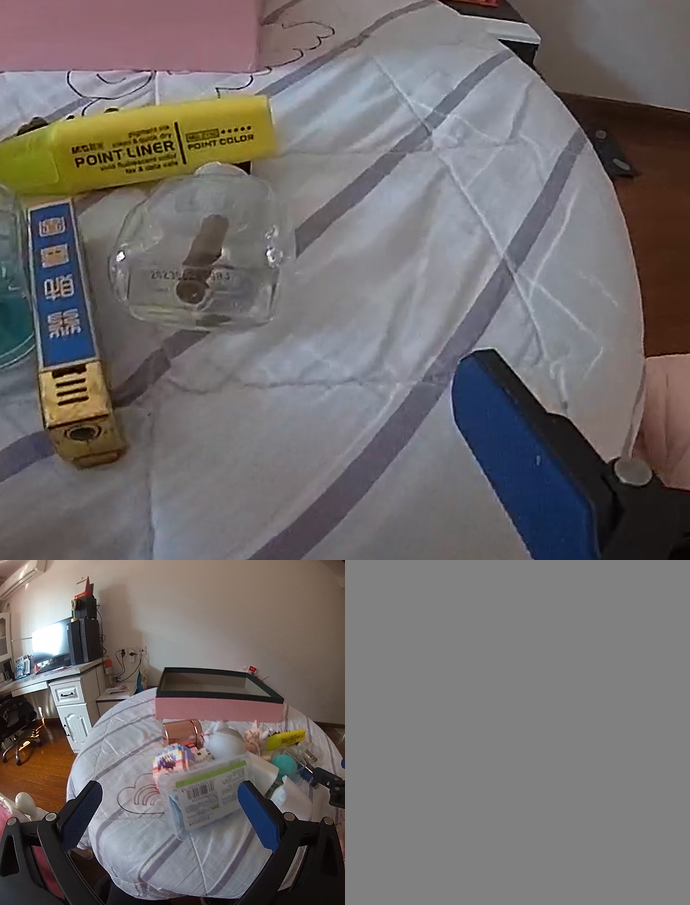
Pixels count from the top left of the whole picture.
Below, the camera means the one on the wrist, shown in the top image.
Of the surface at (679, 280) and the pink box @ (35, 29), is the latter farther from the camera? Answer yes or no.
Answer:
No.
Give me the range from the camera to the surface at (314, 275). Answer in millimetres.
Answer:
161
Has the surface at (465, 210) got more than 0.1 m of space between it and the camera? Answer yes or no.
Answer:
Yes.
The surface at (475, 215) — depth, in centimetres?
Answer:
18.8
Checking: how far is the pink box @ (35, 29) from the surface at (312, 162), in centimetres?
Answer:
14.9
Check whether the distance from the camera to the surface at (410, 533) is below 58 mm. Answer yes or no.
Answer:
No.
